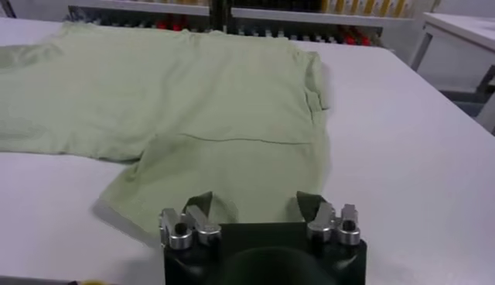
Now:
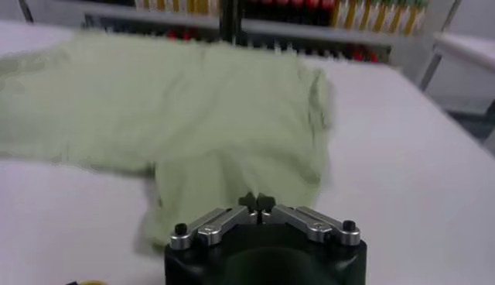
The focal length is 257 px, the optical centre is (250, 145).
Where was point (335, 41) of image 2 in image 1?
[326, 25]
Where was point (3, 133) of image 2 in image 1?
out of view
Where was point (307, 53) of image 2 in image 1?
[299, 38]
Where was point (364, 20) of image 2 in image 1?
[355, 3]
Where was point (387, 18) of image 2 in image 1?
out of view
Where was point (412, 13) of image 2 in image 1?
out of view
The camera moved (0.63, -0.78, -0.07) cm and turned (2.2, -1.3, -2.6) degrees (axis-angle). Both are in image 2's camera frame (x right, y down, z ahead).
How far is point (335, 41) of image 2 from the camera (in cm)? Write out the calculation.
Same point in image 1: (326, 25)
Lens distortion: small
Corrected for the turn = (326, 25) rotated by (-2.2, 1.3, 2.6) degrees = (336, 40)
Disparity in x = 336 - 335 = 1 px, too small to triangulate
Estimated depth ≈ 146.0 cm
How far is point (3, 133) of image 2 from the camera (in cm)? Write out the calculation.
Same point in image 1: out of view, so can't triangulate
Estimated depth ≈ 28.9 cm
